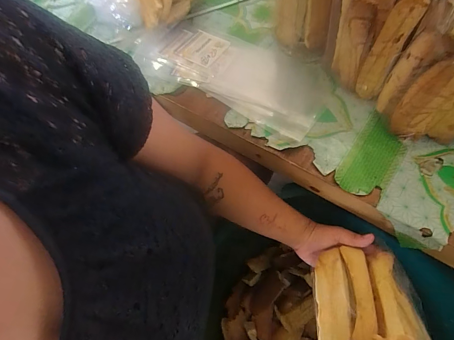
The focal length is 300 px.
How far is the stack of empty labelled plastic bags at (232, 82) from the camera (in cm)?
48.8
